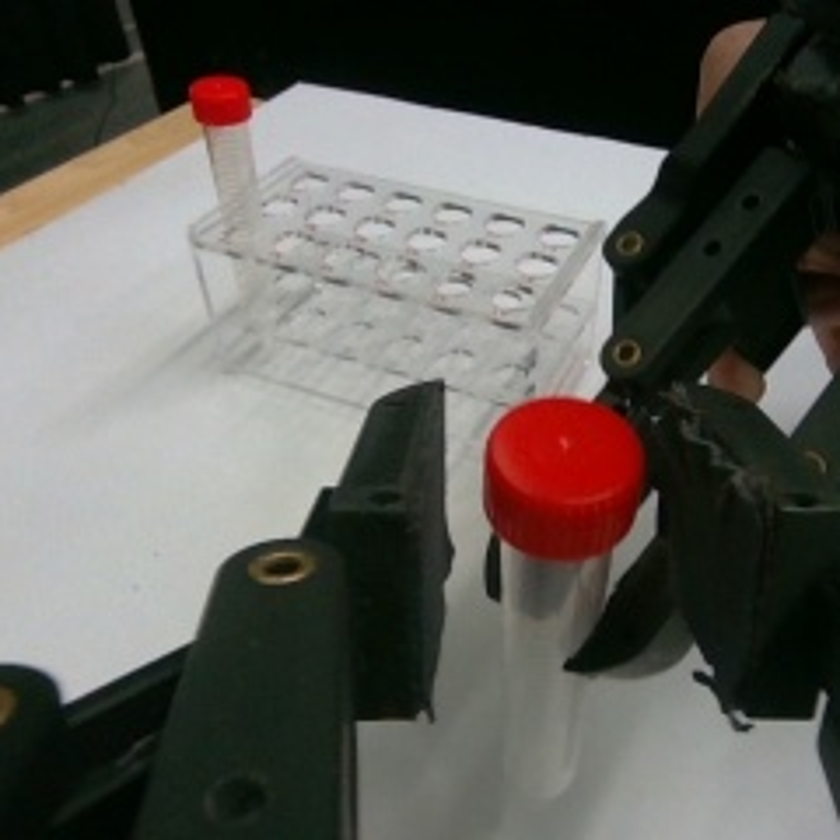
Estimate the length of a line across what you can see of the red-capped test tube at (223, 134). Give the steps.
Real span ≈ 6.2 cm
Endpoints: (218, 74), (232, 238)
Span in pixels = √((232 − 218)² + (238 − 74)²) = 165 px
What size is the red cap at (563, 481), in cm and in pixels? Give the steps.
Real span ≈ 2.1 cm
Endpoints: (563, 400), (563, 558)
Span in pixels = 558 − 400 = 158 px
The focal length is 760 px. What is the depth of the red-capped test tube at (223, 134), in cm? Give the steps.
Distance from the camera = focal length × real span ÷ span in pixels = 760 × 6.2 ÷ 165 = 28.6 cm
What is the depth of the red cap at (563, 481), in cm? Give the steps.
Distance from the camera = focal length × real span ÷ span in pixels = 760 × 2.1 ÷ 158 = 10.1 cm
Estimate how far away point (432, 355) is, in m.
0.300
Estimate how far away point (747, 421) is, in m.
0.087
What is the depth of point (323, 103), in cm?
59.8
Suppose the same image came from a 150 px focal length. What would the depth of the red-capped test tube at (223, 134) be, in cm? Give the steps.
Distance from the camera = focal length × real span ÷ span in pixels = 150 × 6.2 ÷ 165 = 5.6 cm
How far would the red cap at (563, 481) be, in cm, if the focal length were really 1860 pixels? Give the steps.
Distance from the camera = focal length × real span ÷ span in pixels = 1860 × 2.1 ÷ 158 = 24.7 cm
